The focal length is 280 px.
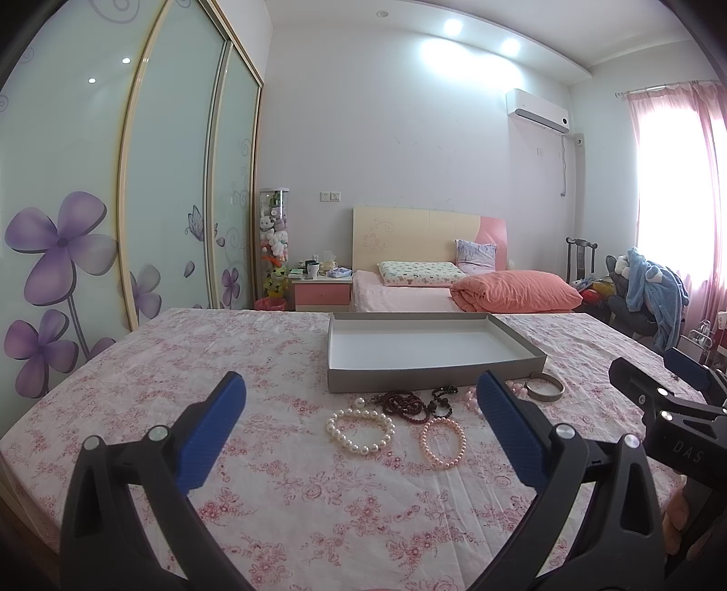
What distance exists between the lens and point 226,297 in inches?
69.32

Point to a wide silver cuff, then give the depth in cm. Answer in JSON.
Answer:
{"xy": [545, 389], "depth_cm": 32.0}

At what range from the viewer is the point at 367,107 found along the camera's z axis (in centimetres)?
208.8

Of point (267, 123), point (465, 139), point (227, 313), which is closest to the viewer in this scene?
point (227, 313)

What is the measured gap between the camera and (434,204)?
7.796 feet

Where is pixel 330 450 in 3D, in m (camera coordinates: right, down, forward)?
(-0.031, 0.148, 0.237)

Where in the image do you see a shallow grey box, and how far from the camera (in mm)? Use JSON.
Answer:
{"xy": [427, 377], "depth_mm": 332}

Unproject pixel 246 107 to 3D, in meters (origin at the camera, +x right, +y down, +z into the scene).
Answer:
(-0.930, -1.509, 1.722)

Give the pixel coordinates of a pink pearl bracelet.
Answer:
(443, 442)

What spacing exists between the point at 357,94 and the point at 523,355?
8.336 ft

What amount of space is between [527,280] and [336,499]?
4.967 feet

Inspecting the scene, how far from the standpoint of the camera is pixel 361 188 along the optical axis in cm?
229.4

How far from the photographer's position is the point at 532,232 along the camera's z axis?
2.524m

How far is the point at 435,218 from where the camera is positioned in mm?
2349

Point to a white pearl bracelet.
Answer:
(359,431)

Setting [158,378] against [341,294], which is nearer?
[158,378]

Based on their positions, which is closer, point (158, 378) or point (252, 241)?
point (158, 378)

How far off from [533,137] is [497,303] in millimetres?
2320

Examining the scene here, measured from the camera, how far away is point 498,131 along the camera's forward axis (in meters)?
2.210

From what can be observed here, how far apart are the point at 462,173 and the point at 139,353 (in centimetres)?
266.7

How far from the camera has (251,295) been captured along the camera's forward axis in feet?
7.654
